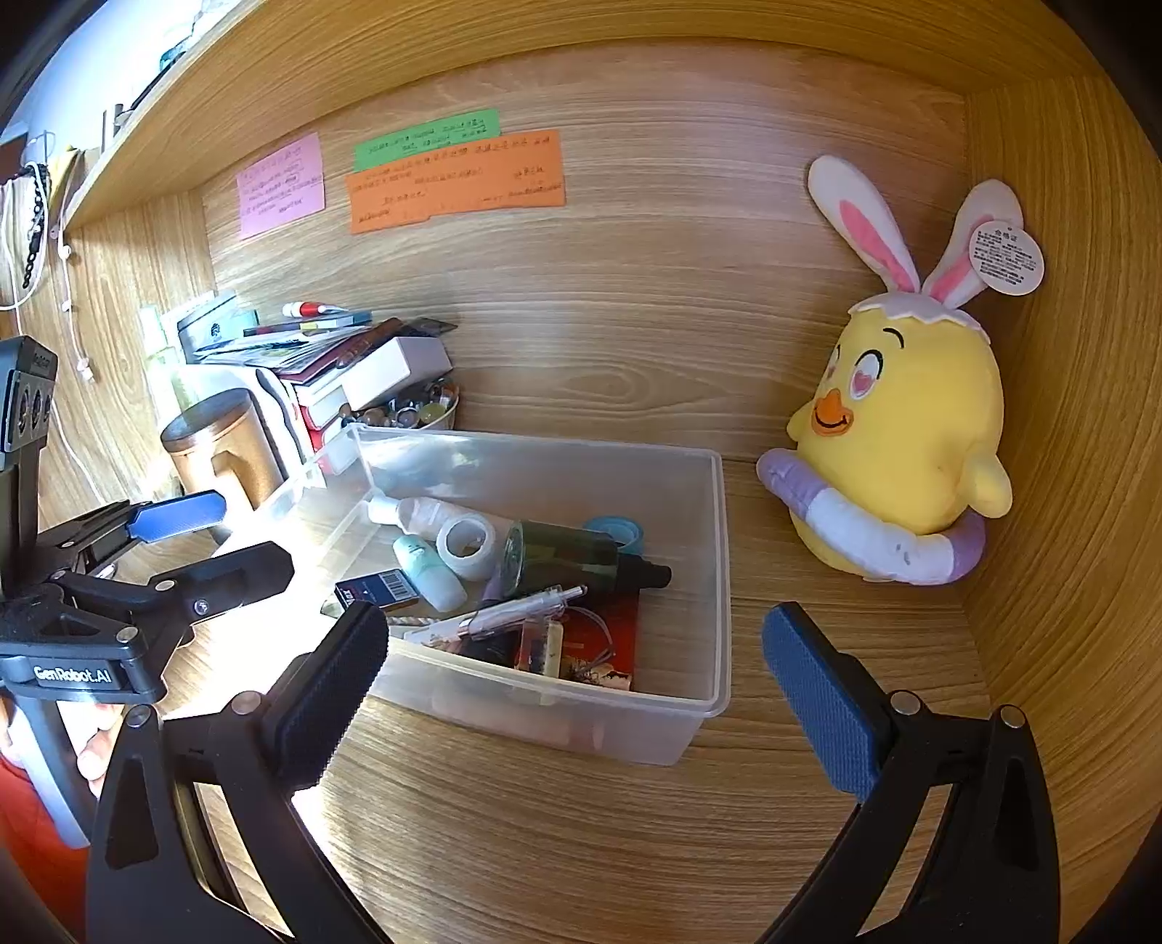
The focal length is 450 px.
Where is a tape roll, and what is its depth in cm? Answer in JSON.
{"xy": [465, 542], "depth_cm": 27.5}
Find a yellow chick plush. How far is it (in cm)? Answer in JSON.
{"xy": [893, 473], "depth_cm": 18.6}
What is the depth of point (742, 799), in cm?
15.4
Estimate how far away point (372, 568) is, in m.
0.29
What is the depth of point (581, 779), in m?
0.17
